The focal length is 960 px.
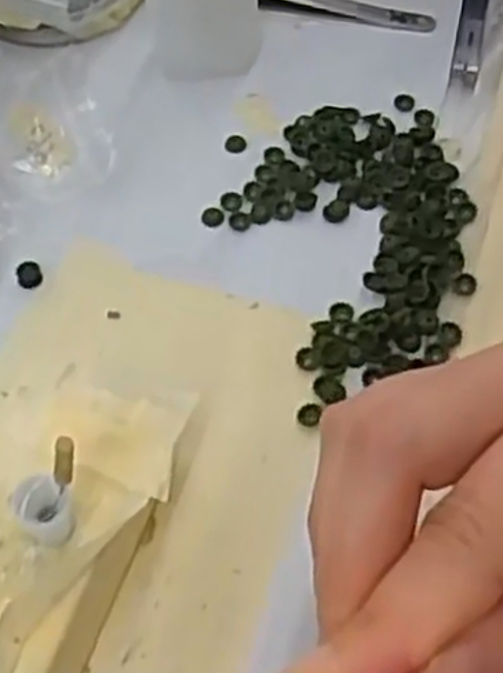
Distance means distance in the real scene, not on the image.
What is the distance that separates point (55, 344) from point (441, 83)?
0.611ft

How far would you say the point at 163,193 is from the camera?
0.35m

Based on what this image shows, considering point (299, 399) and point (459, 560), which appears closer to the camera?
point (459, 560)

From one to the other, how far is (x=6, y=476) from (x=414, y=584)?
0.13m

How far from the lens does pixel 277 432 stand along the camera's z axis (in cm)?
30.5

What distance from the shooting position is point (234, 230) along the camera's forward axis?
34.6 cm

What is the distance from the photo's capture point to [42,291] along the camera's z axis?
0.33m

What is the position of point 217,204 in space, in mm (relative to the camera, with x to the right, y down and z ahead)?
(-13, -49, 352)

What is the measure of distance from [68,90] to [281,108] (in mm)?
86

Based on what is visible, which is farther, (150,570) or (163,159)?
(163,159)

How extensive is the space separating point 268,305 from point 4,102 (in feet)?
0.46

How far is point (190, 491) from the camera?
0.971 feet

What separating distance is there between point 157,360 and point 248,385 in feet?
0.10

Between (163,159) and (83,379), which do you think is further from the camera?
(163,159)

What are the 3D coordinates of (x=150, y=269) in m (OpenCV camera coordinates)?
(-0.036, -0.024, 0.338)

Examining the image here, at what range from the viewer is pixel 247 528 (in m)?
0.29

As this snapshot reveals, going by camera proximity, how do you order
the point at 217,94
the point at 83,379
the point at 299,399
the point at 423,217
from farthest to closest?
the point at 217,94 → the point at 423,217 → the point at 299,399 → the point at 83,379

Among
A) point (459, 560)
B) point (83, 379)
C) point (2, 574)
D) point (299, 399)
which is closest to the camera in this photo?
point (459, 560)

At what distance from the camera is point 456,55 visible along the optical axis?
1.250 feet

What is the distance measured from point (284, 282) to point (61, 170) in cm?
9.7

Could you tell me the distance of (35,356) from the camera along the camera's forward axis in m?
0.32

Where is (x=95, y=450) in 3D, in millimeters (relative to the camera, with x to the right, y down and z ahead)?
(-42, 30, 266)

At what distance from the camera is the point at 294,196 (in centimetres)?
34.8
